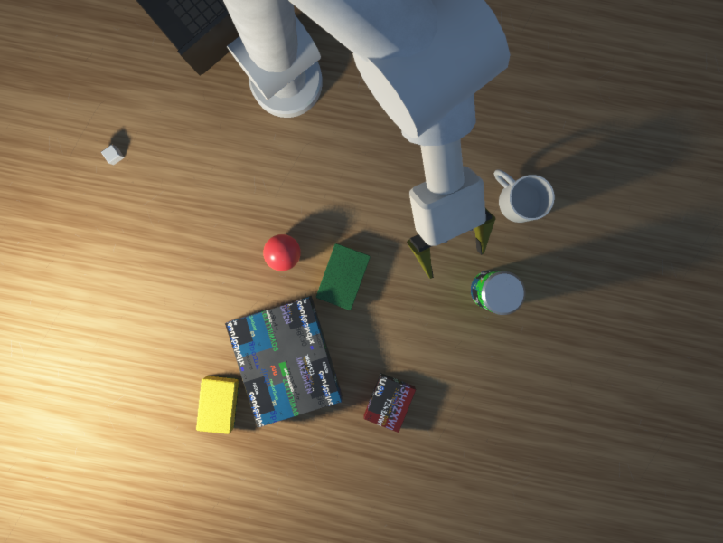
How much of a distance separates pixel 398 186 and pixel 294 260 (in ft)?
0.780

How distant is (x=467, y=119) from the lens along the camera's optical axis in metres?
0.574

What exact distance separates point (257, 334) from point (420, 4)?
0.689m

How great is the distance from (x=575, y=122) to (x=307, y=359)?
2.158ft

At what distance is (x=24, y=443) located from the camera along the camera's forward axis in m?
1.108

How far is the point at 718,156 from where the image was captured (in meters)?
1.096

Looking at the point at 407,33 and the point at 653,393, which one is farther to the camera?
the point at 653,393

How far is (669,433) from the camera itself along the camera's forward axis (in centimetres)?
111.0

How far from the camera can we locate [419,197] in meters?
0.655

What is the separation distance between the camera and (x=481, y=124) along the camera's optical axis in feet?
3.590

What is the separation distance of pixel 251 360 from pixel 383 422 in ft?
0.869

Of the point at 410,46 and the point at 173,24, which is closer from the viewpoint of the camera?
the point at 410,46

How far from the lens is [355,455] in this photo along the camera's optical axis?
43.69 inches

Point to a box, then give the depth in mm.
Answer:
(284, 361), 1052 mm

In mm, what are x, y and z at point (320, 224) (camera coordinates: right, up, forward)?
(-77, 87, 1099)

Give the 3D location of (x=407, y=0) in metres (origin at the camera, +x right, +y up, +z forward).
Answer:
(0.038, 0.223, 0.486)

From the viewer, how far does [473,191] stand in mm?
653

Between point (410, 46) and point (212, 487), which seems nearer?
point (410, 46)

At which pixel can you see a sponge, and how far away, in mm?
(218, 404), 1069 mm
